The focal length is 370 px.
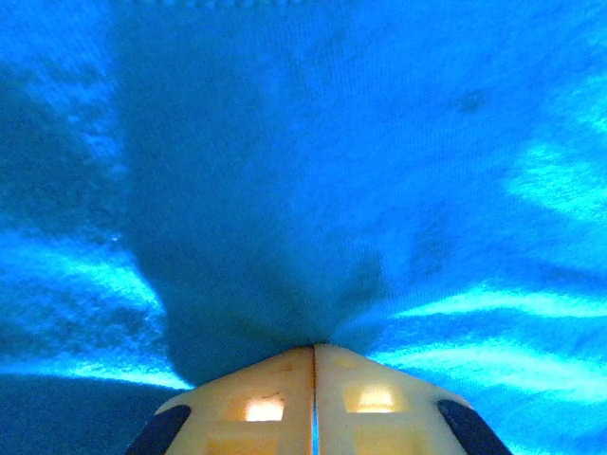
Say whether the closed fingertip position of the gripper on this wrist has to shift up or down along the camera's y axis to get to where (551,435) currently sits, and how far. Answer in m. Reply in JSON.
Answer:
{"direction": "down", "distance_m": 0.022}

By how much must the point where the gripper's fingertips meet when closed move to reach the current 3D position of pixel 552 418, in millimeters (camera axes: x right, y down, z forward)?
(63, 16, 3)

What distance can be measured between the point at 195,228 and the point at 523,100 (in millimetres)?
61

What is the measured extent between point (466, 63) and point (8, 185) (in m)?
0.077

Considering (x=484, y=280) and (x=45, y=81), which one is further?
(x=484, y=280)

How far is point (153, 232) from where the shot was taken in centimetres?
6.4

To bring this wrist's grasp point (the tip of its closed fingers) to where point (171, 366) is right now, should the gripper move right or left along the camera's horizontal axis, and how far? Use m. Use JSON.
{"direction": "left", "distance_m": 0.030}

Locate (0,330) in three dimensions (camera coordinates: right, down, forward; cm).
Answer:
(-5.5, 1.8, 6.6)

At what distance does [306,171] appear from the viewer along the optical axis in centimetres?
6.3

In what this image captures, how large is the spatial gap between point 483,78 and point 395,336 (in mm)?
53

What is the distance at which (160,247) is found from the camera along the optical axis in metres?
0.065

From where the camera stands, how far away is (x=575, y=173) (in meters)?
0.067

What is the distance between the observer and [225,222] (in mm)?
65

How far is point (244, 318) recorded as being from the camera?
0.073m

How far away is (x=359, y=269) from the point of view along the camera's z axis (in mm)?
72

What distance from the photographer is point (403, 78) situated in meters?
0.060

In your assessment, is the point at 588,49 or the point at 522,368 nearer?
the point at 588,49

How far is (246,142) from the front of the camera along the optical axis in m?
0.060

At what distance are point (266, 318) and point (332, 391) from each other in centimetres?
1.9

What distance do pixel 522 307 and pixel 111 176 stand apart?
8.7 centimetres

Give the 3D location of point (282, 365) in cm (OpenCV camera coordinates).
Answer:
(-0.5, 2.9, 7.8)

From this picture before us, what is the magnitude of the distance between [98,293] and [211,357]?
2.6 centimetres

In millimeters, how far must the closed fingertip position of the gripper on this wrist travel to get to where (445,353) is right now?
32

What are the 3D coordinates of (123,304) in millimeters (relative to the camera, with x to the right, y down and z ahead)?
(-34, 14, 68)
